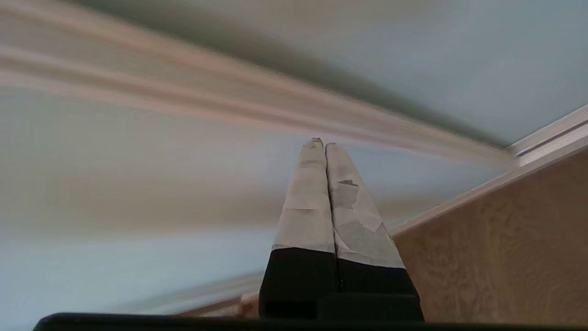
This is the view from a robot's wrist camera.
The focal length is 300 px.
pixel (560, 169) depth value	59.7 centimeters
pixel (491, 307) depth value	65.9 centimeters
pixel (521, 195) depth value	63.8 centimeters
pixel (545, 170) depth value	61.2 centimeters
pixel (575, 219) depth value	57.7 centimeters
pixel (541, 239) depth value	60.9 centimeters
